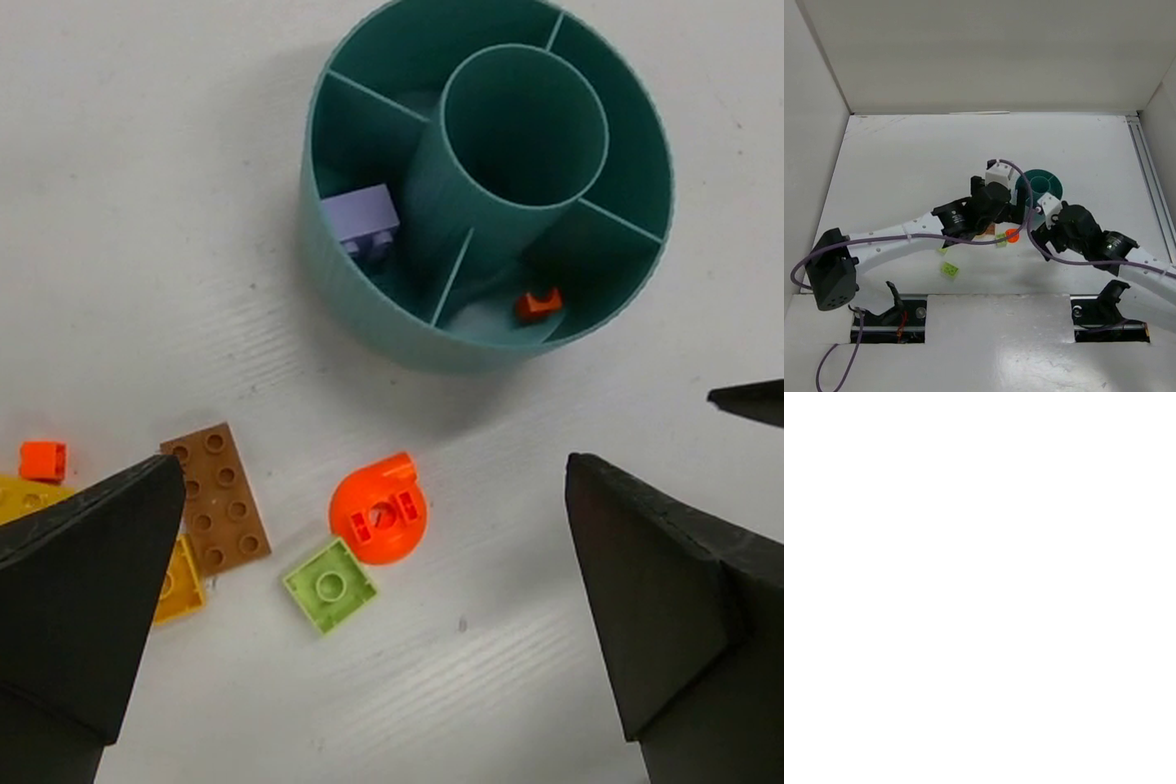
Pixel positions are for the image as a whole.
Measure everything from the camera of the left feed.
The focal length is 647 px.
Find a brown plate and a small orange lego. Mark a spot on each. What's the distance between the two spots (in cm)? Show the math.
Brown plate: pixel (216, 495), depth ≈ 28.9 cm
Small orange lego: pixel (537, 303), depth ≈ 29.7 cm
Difference in the image plane ≈ 17.0 cm
Depth difference = 29.7 − 28.9 = 0.8 cm
Distance = √(difference in the image plane² + depth difference²) = √(17.0² + 0.8²) = 17.0 cm
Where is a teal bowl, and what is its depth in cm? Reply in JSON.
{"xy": [357, 307], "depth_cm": 25.8}
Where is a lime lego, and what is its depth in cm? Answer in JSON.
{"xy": [330, 583], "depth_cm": 28.8}
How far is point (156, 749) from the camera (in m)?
0.28
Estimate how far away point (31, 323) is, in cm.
29.2
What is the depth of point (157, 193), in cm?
31.1
